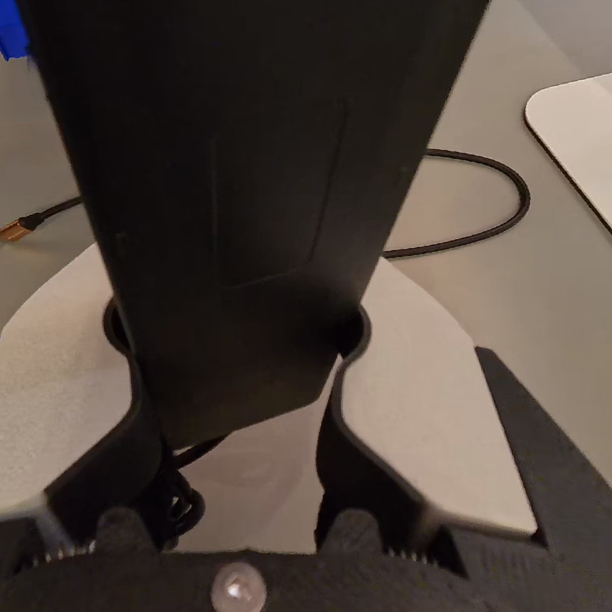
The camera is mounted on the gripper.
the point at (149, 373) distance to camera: 0.086m
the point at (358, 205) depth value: 0.071m
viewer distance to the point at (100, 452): 0.065m
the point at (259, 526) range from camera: 0.210m
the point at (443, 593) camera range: 0.054m
